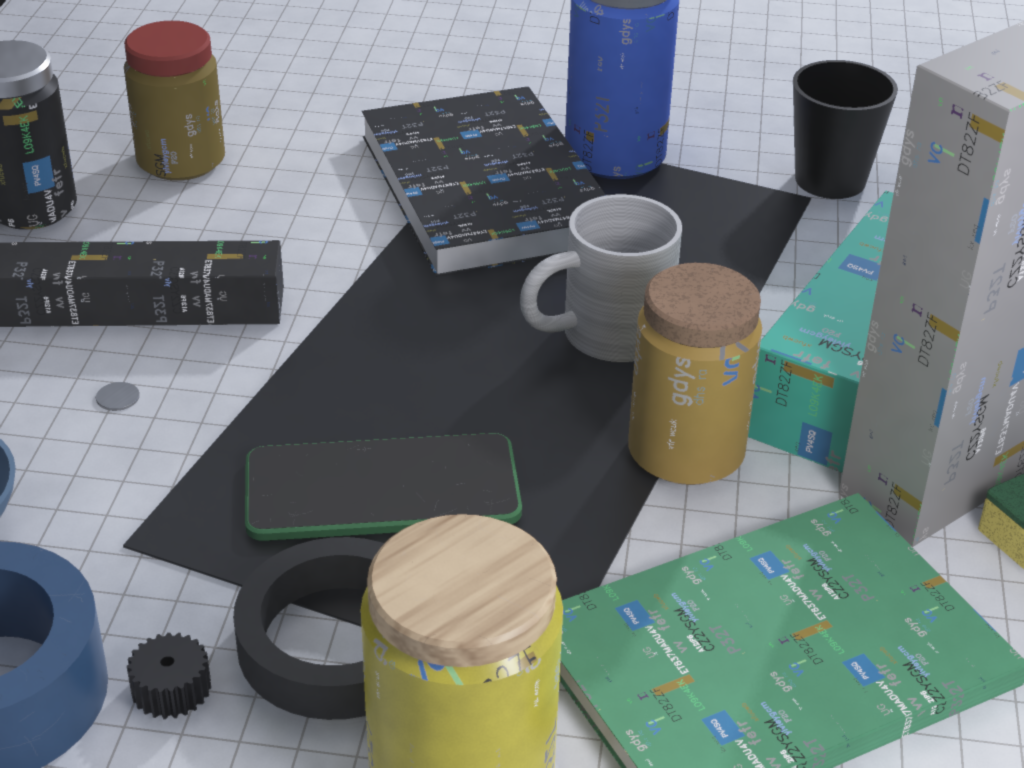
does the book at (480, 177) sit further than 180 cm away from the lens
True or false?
false
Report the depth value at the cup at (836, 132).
117.3 cm
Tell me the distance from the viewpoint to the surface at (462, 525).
75.8 cm
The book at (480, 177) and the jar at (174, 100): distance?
21.5 cm
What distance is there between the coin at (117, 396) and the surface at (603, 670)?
35.9 cm
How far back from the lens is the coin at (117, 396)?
102.2 cm
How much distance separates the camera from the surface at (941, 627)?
86.5 cm
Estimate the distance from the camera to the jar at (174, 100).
117.2 cm
